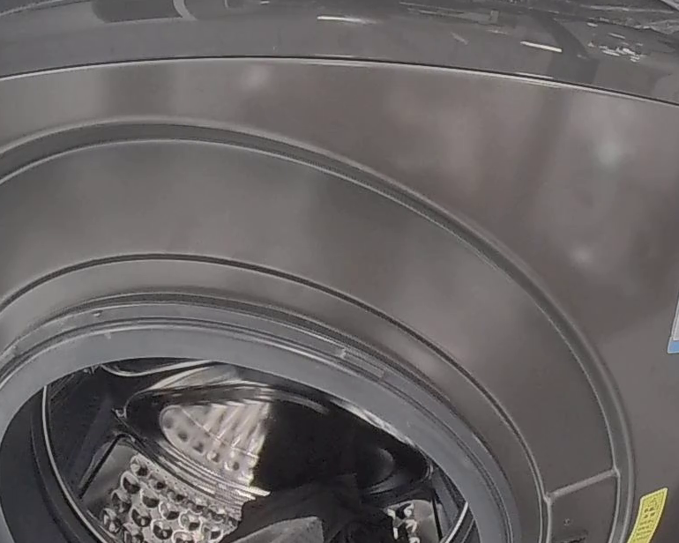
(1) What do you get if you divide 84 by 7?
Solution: 12
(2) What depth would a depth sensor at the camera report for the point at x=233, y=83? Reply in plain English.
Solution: Maybe 16 cm.
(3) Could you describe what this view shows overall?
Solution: It is a close view of the front of a dark grey front-loading washing machine. Its round opening shows a shiny perforated metal interior with some dark fabric inside. Parts of stickers are visible along the right edge.
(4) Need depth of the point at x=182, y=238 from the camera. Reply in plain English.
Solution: The camera is 18 cm from the point at x=182, y=238.
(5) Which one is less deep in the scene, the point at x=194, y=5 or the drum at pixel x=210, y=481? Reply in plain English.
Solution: That's the point at x=194, y=5.
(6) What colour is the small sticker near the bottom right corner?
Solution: The sticker is yellow.
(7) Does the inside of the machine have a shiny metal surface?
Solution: Yes, it does.
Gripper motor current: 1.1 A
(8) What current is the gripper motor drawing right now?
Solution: 1.1 A
